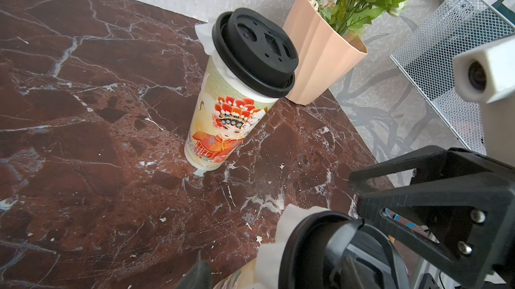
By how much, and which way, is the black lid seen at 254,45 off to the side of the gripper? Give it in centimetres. 1.6cm left to line up with the black lid seen at 254,45.
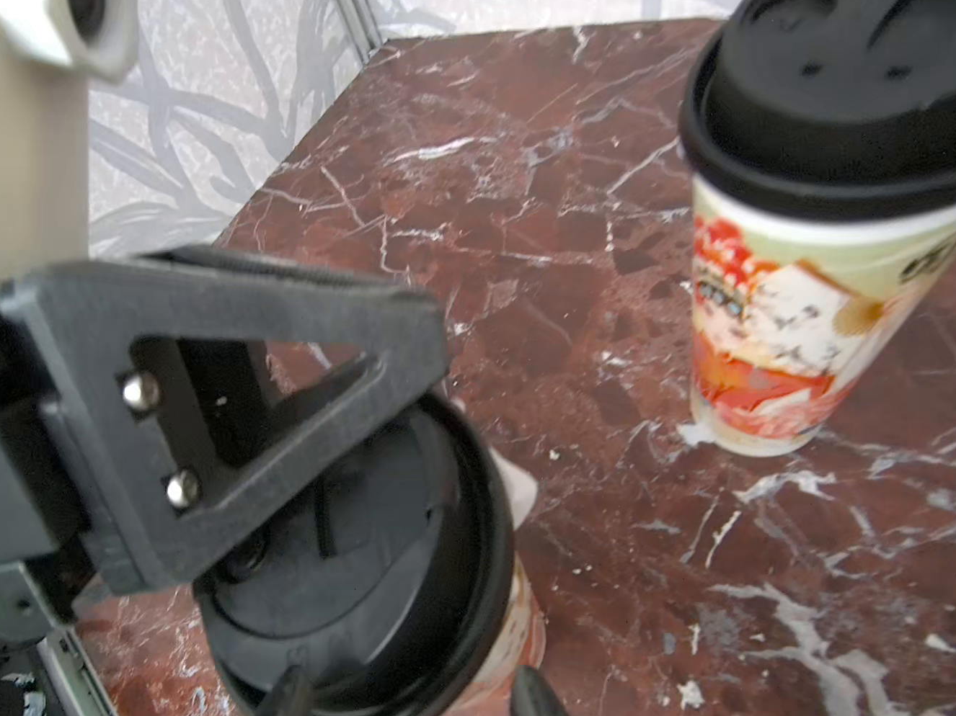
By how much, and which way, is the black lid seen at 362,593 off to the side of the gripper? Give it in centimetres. 1.0cm left to line up with the black lid seen at 362,593.
